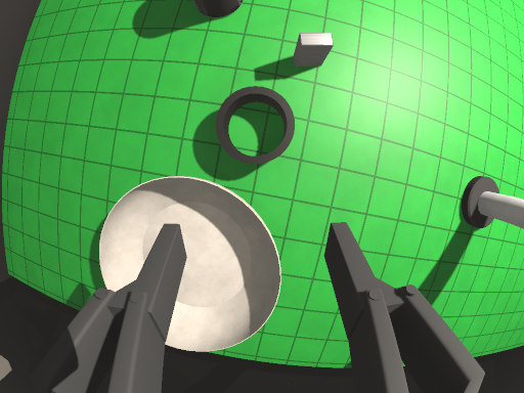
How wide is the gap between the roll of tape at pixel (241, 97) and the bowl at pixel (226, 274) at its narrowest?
3.5 cm
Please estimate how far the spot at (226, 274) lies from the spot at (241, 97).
24.5 cm
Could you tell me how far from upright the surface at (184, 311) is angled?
54 degrees
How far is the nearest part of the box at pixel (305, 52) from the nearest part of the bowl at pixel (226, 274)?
18.7 cm
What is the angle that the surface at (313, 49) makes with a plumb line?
2 degrees
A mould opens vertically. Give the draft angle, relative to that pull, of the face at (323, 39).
89 degrees
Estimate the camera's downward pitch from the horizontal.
82 degrees
